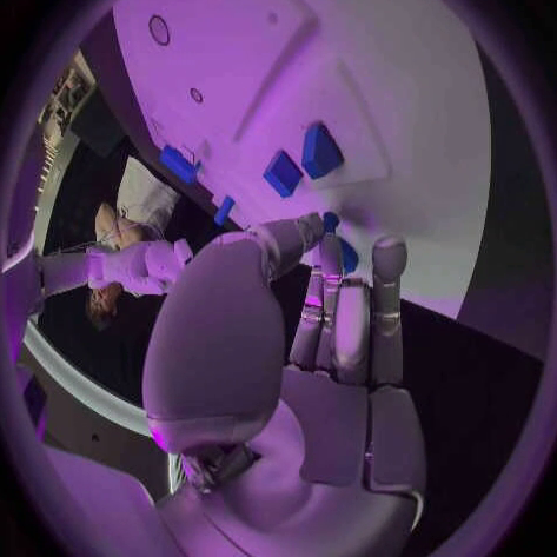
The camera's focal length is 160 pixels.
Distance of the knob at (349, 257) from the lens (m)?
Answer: 0.157 m
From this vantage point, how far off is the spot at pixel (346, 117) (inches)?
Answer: 2.1 in
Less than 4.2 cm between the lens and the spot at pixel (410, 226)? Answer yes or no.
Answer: No
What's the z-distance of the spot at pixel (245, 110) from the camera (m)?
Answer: 0.079 m
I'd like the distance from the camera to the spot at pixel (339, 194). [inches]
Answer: 4.2 in
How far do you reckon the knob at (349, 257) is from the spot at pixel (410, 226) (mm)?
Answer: 75 mm
